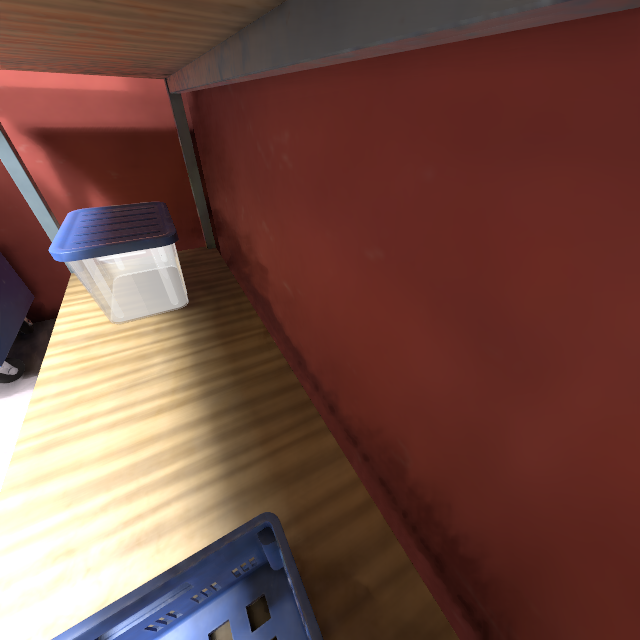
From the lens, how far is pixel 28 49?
0.47 m

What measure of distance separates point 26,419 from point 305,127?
0.80 m

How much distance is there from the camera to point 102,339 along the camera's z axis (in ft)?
2.52

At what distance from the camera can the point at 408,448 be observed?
394 millimetres

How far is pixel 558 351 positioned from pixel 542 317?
26mm

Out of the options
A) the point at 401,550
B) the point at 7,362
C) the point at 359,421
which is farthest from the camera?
the point at 7,362

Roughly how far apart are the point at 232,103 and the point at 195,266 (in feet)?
2.16

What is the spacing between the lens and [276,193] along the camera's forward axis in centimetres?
55.0

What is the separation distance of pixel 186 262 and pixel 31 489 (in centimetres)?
87.7

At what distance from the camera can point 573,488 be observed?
20.7 cm

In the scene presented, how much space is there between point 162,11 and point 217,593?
668mm

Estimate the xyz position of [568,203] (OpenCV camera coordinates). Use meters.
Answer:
(0.150, -0.070, 0.161)

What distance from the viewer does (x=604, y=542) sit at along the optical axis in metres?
0.20

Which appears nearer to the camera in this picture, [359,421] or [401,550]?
[401,550]

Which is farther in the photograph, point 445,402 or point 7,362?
point 7,362

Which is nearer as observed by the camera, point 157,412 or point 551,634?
point 551,634

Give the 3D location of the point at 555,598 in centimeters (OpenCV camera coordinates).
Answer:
(21.9, 25.9, 24.9)

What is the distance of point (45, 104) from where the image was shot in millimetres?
906

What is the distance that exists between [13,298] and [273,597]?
1377mm

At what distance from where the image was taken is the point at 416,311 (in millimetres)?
299

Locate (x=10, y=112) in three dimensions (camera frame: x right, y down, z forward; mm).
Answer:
(-1017, -682, 881)

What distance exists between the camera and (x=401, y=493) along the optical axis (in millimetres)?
453

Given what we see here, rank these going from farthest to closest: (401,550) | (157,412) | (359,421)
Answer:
(157,412)
(359,421)
(401,550)
